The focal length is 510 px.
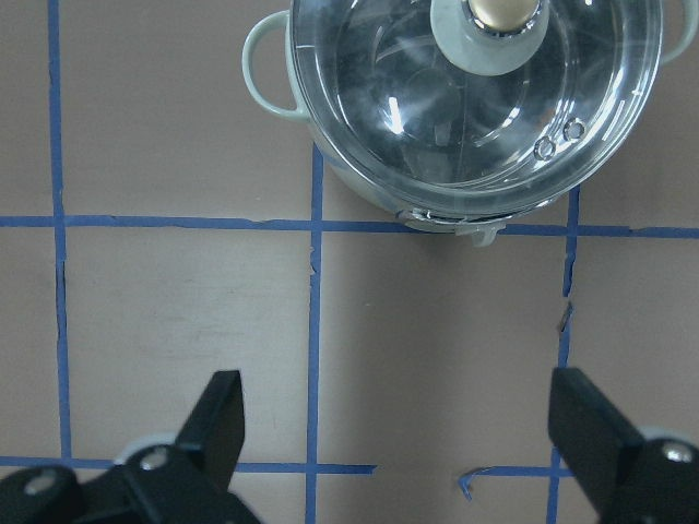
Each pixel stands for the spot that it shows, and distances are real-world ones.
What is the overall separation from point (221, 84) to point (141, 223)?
148 mm

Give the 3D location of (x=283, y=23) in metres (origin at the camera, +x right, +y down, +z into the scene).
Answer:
(-0.049, -0.155, 0.333)

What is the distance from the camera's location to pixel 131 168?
18.56 inches

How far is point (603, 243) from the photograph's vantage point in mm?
481

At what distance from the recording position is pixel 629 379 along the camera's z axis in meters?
0.493

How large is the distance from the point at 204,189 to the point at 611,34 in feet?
1.150

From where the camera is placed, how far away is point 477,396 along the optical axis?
0.494 m

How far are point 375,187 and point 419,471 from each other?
307mm

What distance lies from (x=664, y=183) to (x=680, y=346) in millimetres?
157

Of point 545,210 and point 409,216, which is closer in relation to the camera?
point 409,216

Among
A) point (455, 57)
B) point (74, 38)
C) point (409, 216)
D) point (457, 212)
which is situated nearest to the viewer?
point (455, 57)

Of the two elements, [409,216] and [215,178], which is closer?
[409,216]

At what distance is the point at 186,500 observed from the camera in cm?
8.6

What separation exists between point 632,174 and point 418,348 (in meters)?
0.258

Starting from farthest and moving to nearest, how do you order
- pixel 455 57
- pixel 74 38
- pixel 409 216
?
pixel 74 38, pixel 409 216, pixel 455 57

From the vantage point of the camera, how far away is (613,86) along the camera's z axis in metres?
0.341

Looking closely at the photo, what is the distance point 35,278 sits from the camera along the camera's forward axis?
0.480m

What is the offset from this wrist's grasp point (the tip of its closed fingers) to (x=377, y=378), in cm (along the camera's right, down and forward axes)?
(0.7, 7.5, 33.3)

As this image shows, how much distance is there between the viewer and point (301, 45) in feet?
1.083

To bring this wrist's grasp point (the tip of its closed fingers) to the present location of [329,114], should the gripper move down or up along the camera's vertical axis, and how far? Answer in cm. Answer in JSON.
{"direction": "up", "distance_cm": 13.4}

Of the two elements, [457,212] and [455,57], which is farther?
[457,212]

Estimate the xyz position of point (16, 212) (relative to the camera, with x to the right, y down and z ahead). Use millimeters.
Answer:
(-318, -45, 474)

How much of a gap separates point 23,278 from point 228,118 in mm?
246

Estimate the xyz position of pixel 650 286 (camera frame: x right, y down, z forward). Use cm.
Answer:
(27.7, 2.5, 48.5)

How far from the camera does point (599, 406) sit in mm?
120

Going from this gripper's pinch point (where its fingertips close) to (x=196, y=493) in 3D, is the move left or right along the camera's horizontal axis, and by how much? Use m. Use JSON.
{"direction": "left", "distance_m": 0.039}

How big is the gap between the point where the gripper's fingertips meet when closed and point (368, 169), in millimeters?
200
